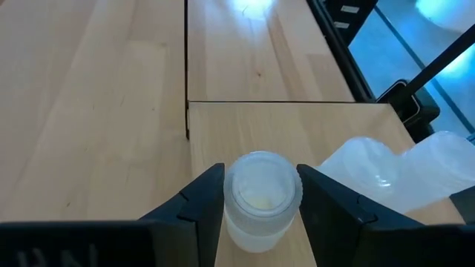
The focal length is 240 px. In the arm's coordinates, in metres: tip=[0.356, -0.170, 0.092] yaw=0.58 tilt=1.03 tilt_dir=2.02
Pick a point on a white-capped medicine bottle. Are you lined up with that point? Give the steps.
White-capped medicine bottle: pixel (259, 196)
Spot straight below the gripper: (261, 177)
Offset right in the picture: about -0.004 m
Offset up in the picture: about -0.013 m
Picture right, in the arm's axes = (cos(yaw), sin(yaw)) = (cos(0.58), sin(0.58)) = (0.836, 0.548)
Picture up, in the arm's axes = (-sin(yaw), cos(yaw)) = (-0.548, 0.836)
Move = offset right * picture right + offset up * picture up = -0.004 * (0.836, 0.548) + (-0.013) * (-0.548, 0.836) = (0.004, -0.013) m
Target = tip + move = (0.356, -0.170) + (0.004, -0.013) = (0.360, -0.183) m
Distance to move = sqrt(0.004^2 + (-0.013)^2) = 0.014 m
Lined up (within 0.02 m)? 0.014 < 0.02, so yes
